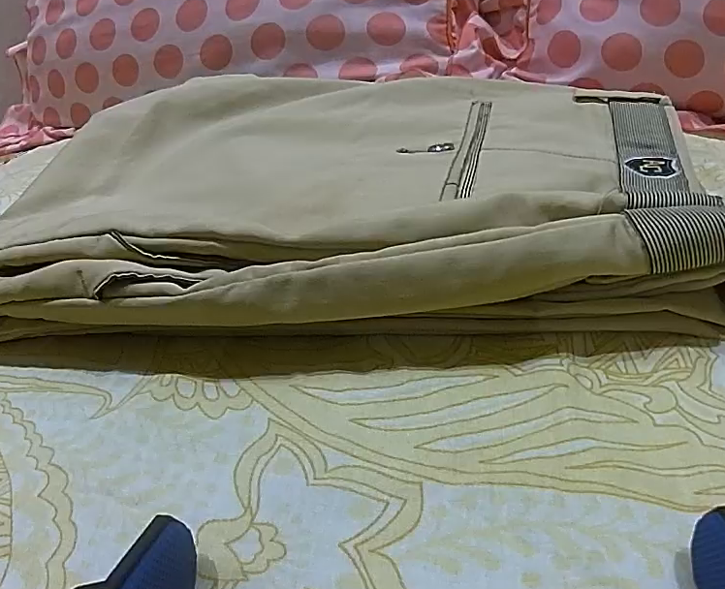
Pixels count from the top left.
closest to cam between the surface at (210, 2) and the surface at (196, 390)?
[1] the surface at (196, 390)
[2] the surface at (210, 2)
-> [1]
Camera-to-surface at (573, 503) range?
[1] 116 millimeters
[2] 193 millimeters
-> [1]
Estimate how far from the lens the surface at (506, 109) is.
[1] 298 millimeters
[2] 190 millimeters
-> [1]
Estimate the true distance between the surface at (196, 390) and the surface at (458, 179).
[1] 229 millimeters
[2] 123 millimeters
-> [2]
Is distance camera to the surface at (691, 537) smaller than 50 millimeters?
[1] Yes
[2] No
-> [2]
